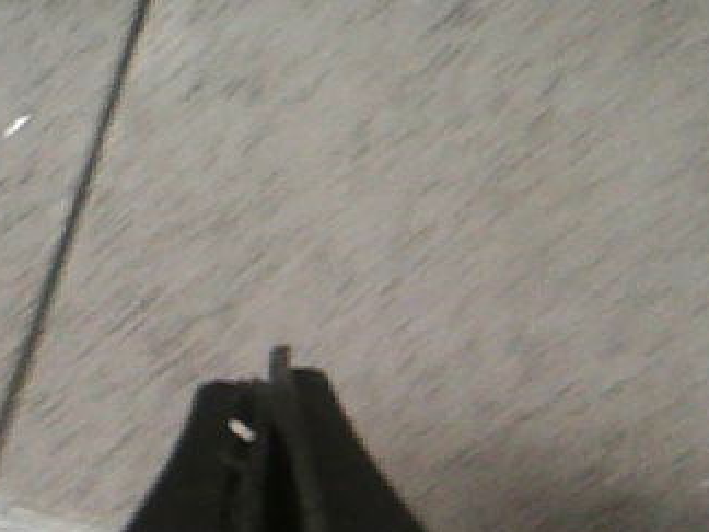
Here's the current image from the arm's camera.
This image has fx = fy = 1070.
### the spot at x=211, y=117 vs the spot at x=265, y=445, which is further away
the spot at x=211, y=117

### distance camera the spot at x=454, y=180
about 0.275m

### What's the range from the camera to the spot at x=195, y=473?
about 0.092m

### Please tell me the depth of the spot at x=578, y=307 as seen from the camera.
about 0.266m

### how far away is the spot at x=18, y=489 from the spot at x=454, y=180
about 0.128m

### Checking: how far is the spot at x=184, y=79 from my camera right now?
about 0.280m

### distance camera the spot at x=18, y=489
about 0.246m

